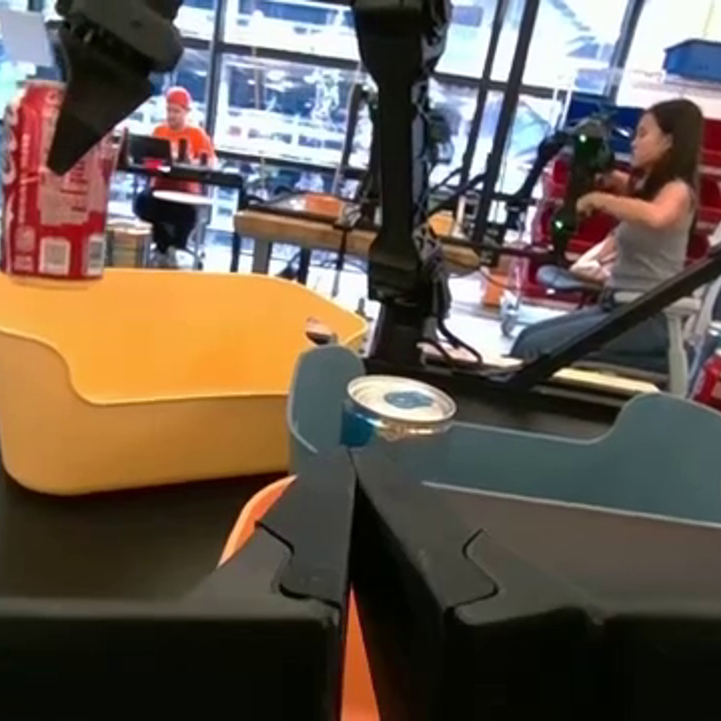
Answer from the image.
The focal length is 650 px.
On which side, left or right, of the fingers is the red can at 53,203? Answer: Left
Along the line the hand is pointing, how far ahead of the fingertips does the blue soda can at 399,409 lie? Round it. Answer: 7 inches
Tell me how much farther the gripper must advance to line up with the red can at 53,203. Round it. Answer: 13 inches
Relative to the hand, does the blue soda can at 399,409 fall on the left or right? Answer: Right
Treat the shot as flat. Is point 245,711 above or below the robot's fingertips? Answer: Below
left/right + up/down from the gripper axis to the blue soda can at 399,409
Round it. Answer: Right by 2 inches and down by 3 inches
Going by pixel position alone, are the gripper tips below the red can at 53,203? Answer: Yes
